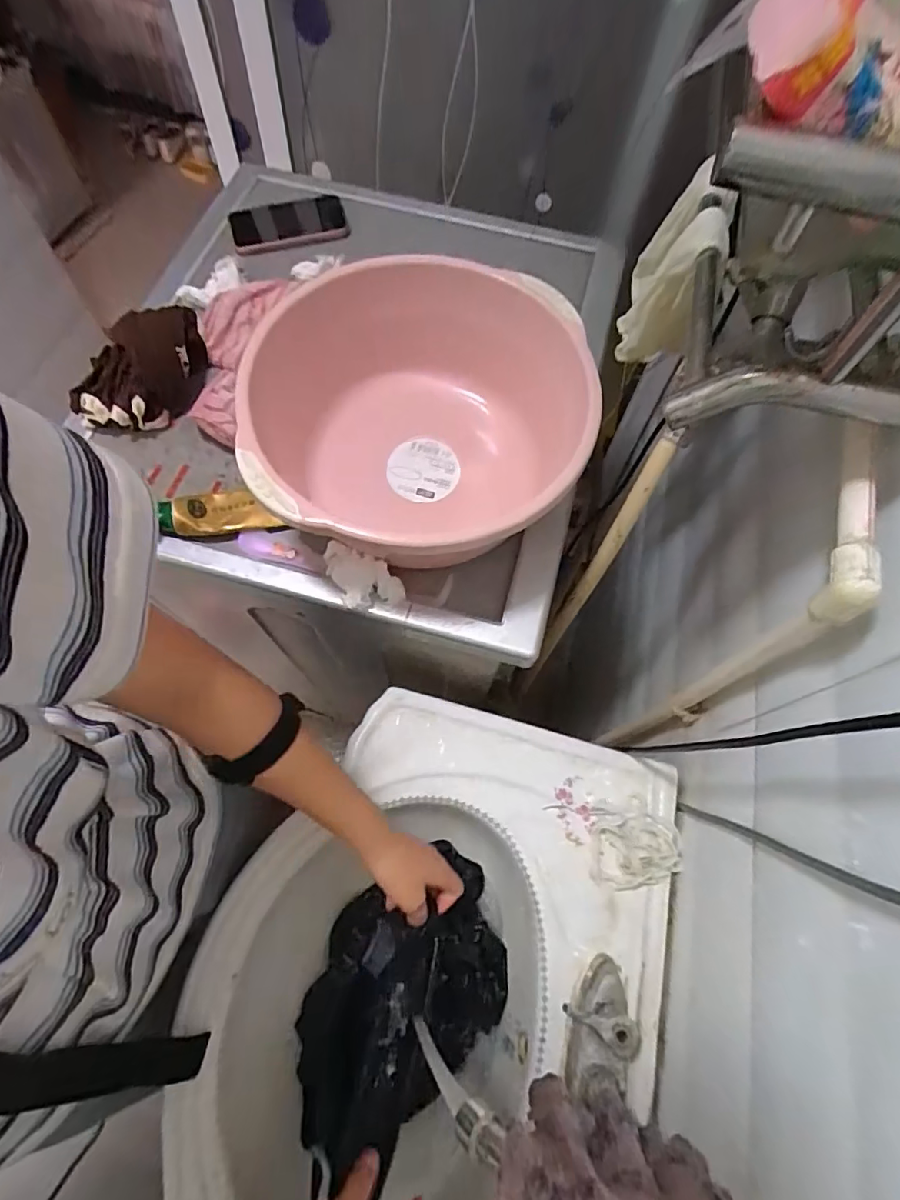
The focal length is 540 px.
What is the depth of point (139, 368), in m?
0.541
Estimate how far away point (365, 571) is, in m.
0.503
